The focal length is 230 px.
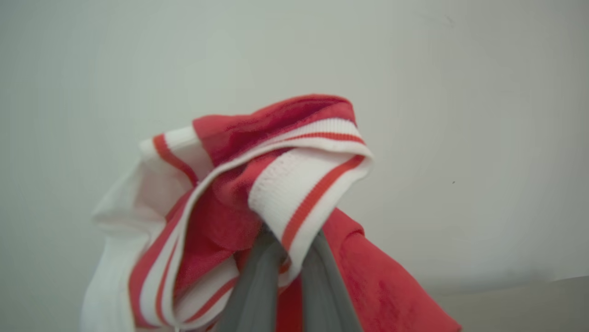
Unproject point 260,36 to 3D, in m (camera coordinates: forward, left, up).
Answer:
(0.318, 0.045, 0.209)

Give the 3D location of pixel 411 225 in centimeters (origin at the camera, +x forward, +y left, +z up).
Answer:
(44.4, -24.1, -8.8)

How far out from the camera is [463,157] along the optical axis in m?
0.417

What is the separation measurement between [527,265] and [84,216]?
958 millimetres

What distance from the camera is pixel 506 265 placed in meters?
0.516

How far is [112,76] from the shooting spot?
12.10 inches

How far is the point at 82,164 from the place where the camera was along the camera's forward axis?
1.087ft

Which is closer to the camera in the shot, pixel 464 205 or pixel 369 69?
pixel 369 69

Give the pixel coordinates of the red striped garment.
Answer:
(276,184)

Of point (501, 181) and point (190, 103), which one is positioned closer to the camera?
point (190, 103)

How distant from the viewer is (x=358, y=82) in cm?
35.3

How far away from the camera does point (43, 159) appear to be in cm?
32.1

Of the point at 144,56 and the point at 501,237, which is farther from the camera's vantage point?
the point at 501,237

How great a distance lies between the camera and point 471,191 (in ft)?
1.444

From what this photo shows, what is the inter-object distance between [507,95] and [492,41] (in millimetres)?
101

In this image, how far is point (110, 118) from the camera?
0.321 meters

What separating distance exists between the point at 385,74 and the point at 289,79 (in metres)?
0.156

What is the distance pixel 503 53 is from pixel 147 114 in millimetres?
597
